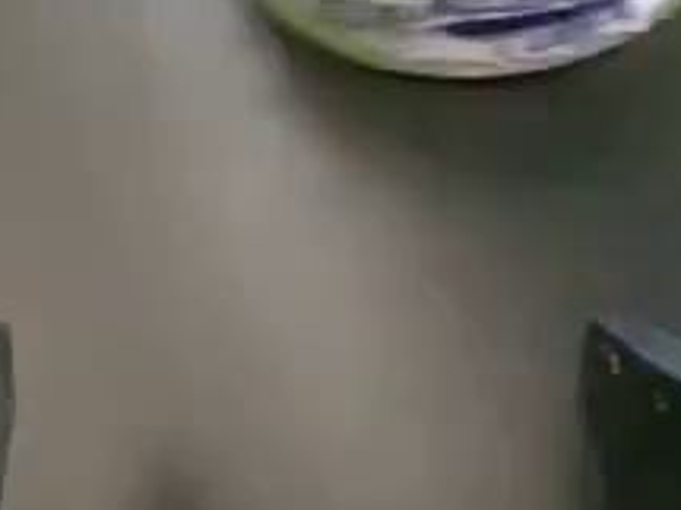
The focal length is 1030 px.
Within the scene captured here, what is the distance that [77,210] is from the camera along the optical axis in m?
0.149

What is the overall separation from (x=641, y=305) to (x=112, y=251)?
0.071 metres

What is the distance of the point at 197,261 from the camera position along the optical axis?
5.68 inches

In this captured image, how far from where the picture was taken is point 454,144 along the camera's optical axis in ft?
0.479

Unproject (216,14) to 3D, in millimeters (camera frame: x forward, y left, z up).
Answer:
(158, 20, 38)

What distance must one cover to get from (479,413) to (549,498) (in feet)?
0.042

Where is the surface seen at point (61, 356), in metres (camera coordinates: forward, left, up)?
(0.142, 0.039, -0.014)

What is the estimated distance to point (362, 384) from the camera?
13.6 cm

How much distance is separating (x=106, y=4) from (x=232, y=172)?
38mm

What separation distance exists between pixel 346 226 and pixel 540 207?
0.026m

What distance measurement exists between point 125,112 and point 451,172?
0.050 m

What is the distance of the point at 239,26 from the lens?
6.17 inches

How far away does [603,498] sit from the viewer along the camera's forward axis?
0.128 metres

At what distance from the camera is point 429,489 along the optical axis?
13.0cm

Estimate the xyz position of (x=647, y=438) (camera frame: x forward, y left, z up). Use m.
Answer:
(0.098, -0.027, -0.016)

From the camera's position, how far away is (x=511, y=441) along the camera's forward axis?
0.431 feet

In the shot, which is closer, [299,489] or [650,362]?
[650,362]

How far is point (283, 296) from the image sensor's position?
0.141 meters

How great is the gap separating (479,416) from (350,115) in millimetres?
46

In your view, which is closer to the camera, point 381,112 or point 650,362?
point 650,362

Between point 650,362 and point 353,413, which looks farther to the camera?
point 353,413
